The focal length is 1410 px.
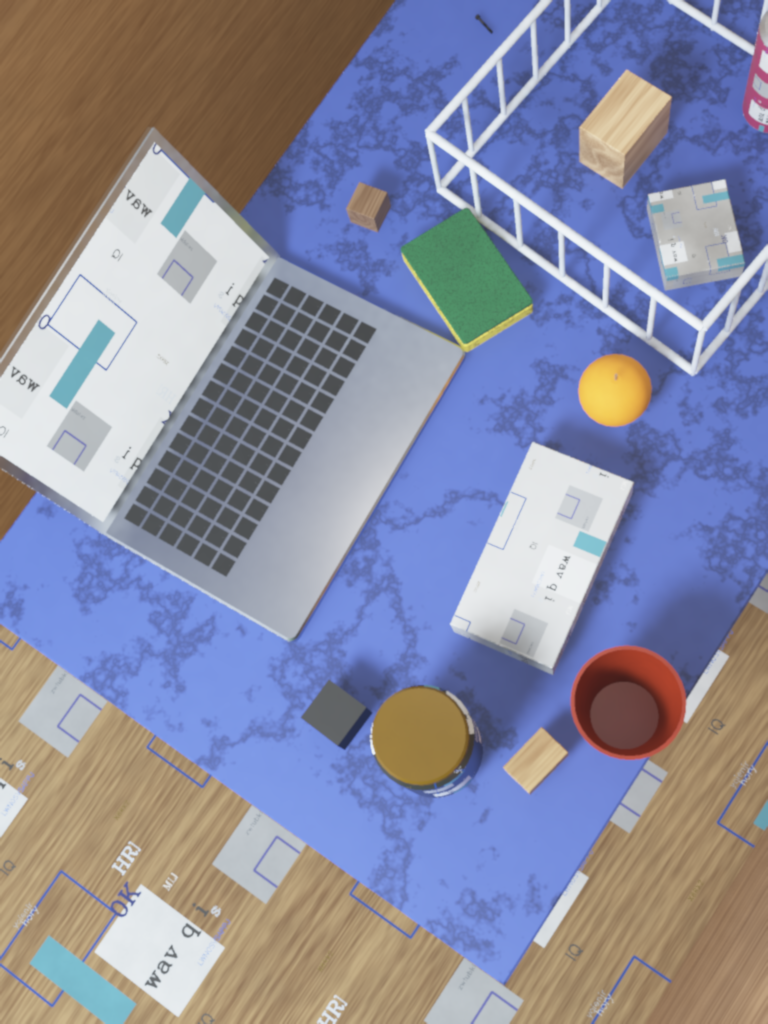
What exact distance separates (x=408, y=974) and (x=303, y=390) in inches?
37.86

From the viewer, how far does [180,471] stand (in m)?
1.272

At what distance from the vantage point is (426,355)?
1.270m

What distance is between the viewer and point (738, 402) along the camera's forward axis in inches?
48.58

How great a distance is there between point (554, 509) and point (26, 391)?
45.1 centimetres

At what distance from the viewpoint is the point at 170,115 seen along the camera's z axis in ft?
5.388

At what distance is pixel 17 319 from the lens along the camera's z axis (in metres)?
1.601

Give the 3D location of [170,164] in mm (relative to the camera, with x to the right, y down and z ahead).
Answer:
(-181, -295, 1198)

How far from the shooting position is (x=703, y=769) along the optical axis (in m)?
1.909

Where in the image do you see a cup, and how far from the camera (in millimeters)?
[628, 702], 1177 millimeters

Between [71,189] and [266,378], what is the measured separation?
0.427 metres

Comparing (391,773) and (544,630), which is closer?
(391,773)

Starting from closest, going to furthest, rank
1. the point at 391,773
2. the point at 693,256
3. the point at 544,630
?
1. the point at 391,773
2. the point at 544,630
3. the point at 693,256

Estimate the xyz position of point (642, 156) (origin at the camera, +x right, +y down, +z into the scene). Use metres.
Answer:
(0.236, -0.325, 1.287)

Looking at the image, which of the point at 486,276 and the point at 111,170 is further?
the point at 111,170

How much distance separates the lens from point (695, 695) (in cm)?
193.5

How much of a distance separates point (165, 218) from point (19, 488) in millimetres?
705

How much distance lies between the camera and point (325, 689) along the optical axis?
1178 millimetres
